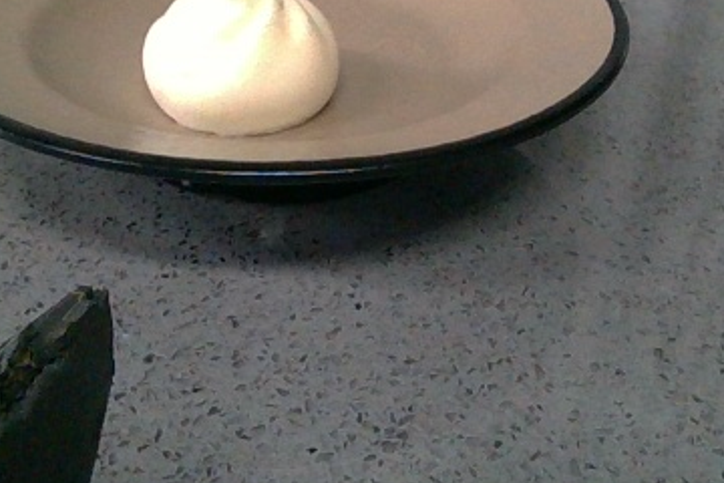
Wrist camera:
With pixel x increasing to the right, is the plate at [475, 23]'s x-coordinate minus the image centre's x negative or positive?
Positive

Which vertical edge of the picture, right or left, is nearest to the bun?
Left

The bun never gets reached by a sideways scan starting at the image centre if the scan goes which way, right or left?
Right

